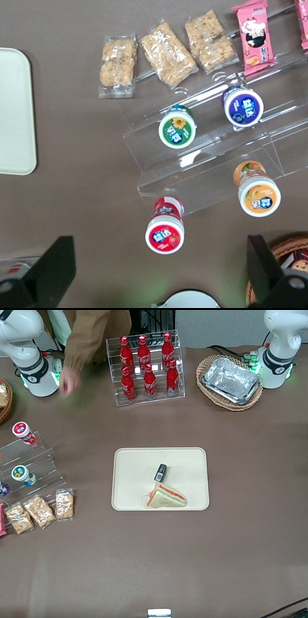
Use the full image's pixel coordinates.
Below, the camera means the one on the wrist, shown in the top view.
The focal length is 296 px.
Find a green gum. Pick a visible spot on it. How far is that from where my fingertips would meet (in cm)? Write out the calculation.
Where the fingertips would meet: pixel (163, 238), depth ≈ 15.5 cm
Green gum: pixel (179, 129), depth ≈ 43.6 cm
Ahead = object depth - fingertip depth = 43.6 - 15.5 = 28.1 cm
Right of the fingertips ≈ 0.5 cm
Down from the fingertips ≈ -6.5 cm
Straight-line distance = √(ahead² + right² + down²) = √(28.1² + 0.5² + (-6.5)²) = 28.8 cm
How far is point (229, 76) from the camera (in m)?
0.577
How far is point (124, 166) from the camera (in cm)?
63.6
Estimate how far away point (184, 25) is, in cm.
55.7
